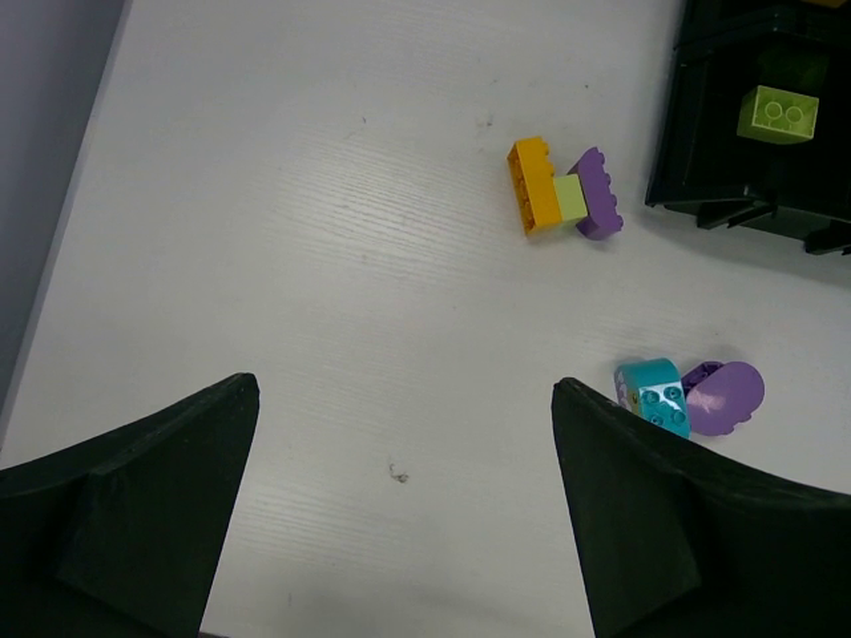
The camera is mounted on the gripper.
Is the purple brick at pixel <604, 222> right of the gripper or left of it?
right
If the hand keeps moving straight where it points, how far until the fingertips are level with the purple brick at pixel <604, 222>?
20.7 centimetres
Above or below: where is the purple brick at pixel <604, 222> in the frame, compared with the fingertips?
above
